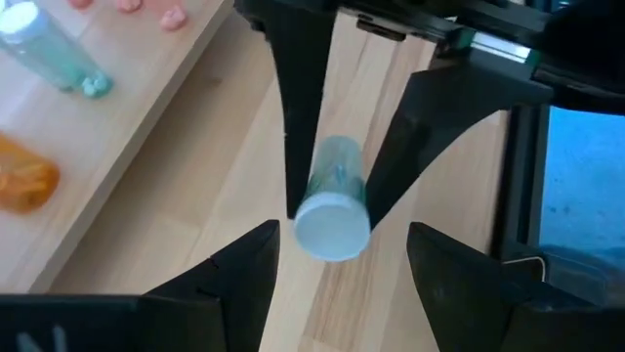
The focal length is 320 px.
(1) From the camera's view, to reach the small bottle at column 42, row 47, which way must the white cap at column 330, row 224 travel horizontally?
A) left
B) right
Solution: A
(2) The white cap at column 330, row 224 remains still. In the picture, must the small bottle travel down or up to get to it?
A) up
B) down
Solution: B
(3) The small bottle is fixed in place. Closer to the camera or farther from it: which way does the white cap at column 330, row 224 have to go to reach it?
A) closer
B) farther
Solution: B
